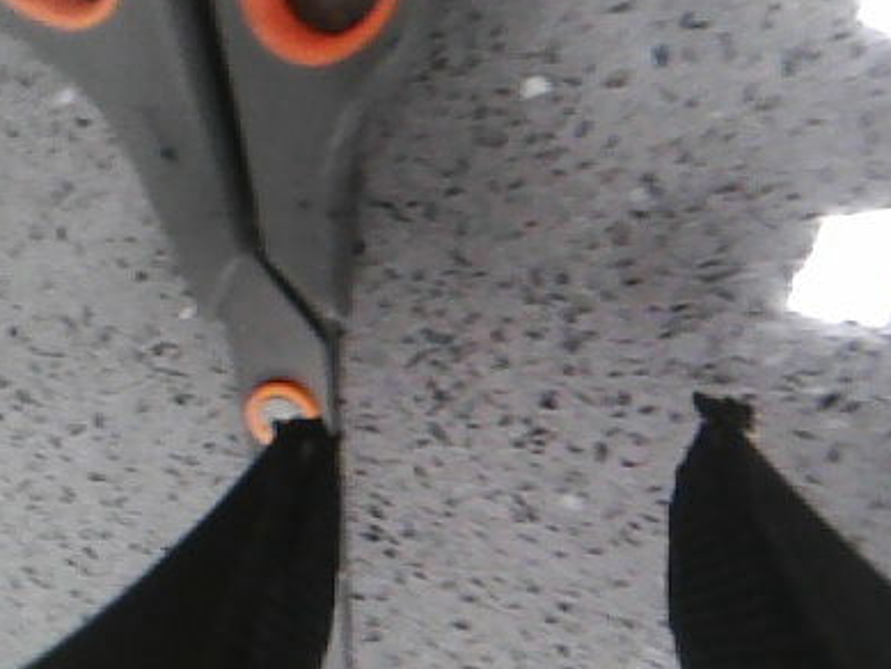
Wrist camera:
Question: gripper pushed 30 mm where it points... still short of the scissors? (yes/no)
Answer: yes

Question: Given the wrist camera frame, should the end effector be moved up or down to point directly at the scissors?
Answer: up

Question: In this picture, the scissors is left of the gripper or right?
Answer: left

